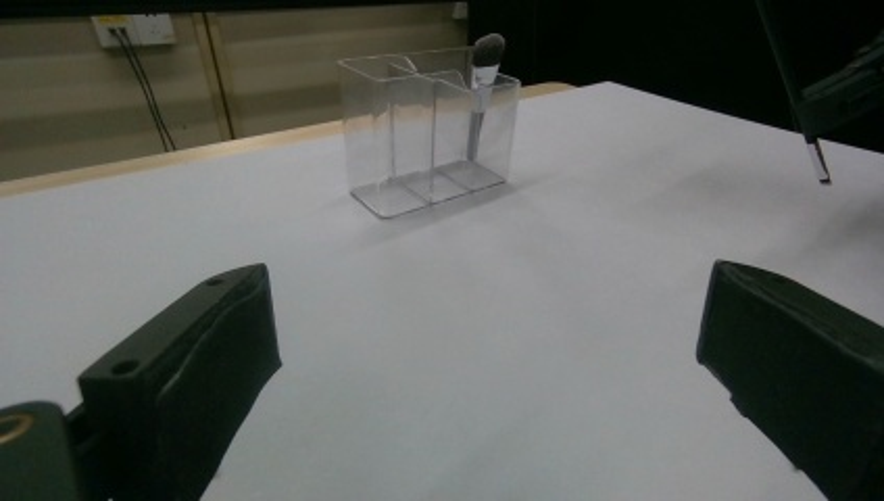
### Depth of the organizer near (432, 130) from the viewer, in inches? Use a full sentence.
In this image, the depth of the organizer near (432, 130) is roughly 12.4 in.

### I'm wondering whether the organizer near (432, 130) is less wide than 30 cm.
yep

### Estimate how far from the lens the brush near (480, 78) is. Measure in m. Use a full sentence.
Along the camera's viewing axis, the brush near (480, 78) is 0.321 m out.

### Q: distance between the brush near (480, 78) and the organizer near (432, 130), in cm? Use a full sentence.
The organizer near (432, 130) lies at a distance from the brush near (480, 78) of about 5.2 cm.

